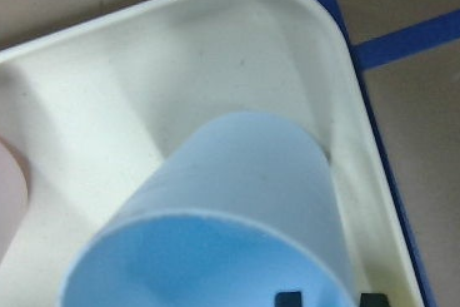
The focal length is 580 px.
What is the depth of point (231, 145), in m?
0.178
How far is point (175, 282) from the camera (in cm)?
18.1
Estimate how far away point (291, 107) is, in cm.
20.9
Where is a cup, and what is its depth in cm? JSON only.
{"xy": [168, 297], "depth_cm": 17.6}
